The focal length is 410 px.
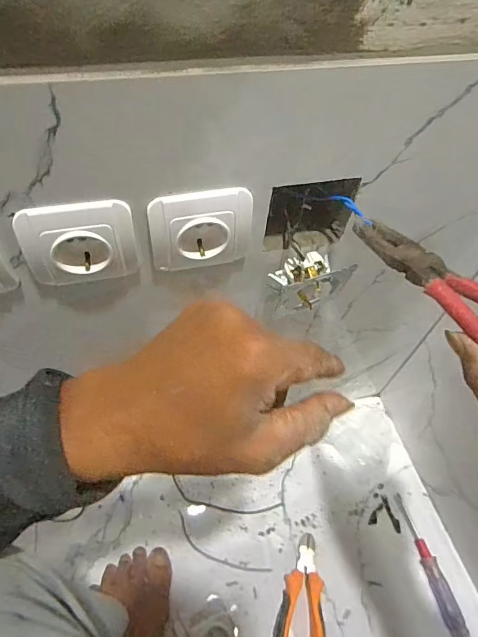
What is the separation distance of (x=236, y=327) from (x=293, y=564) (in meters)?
0.55

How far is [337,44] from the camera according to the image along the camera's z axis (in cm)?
23.7

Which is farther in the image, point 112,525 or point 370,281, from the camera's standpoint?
point 112,525

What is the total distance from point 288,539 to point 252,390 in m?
0.54

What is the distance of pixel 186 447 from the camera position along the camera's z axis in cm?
20.3

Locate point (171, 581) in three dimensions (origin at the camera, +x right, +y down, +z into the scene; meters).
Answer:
(-0.095, 0.349, 0.605)

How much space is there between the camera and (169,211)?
287mm

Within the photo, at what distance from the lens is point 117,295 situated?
1.171 ft

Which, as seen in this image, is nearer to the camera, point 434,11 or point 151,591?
point 434,11

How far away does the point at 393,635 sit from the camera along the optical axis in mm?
606

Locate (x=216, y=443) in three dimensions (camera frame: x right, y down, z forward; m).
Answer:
(-0.012, 0.057, 0.205)

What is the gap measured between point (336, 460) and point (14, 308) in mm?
570

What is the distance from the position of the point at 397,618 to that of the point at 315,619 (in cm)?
11.3

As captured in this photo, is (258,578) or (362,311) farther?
(258,578)

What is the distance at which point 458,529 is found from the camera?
0.67m

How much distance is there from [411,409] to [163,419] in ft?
2.05

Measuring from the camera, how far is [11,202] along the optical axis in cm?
25.5

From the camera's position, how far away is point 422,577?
640mm

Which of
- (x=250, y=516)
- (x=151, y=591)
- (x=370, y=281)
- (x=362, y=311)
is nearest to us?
(x=370, y=281)

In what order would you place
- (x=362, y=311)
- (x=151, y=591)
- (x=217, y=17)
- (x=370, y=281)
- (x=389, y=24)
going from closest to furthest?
(x=217, y=17) < (x=389, y=24) < (x=370, y=281) < (x=362, y=311) < (x=151, y=591)

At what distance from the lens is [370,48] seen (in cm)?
24.5

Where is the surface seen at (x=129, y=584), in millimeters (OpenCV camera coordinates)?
(-149, 348, 594)

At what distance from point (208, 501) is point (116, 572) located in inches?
5.99
